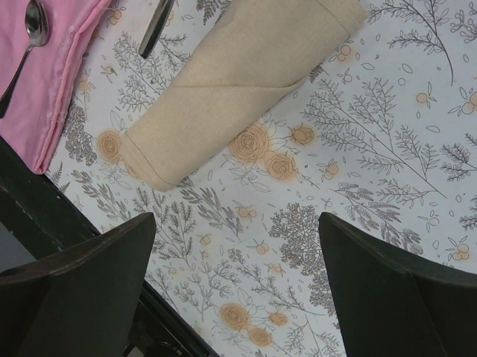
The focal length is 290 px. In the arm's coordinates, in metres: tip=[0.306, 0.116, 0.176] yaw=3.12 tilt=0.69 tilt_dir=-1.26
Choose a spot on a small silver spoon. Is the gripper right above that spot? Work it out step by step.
Small silver spoon: pixel (35, 16)
Spot straight below the gripper: (280, 165)
Error right in the image ≈ -0.272 m
Error up in the image ≈ 0.159 m
Image right, in the arm's axes = (cos(yaw), sin(yaw)) = (cos(3.12), sin(3.12)) = (-1.000, 0.022)
Image up, in the arm's axes = (-sin(yaw), cos(yaw)) = (-0.022, -1.000)
Move = error right · image right + error up · image up = -0.272 · (-1.000, 0.022) + 0.159 · (-0.022, -1.000) = (0.269, -0.165) m
Target = tip + move = (0.306, 0.116) + (0.269, -0.165) = (0.575, -0.049) m
Distance to move = √(0.269² + (-0.165)²) = 0.316 m
Lined up (within 0.02 m)? 0.316 ≥ 0.02, so no
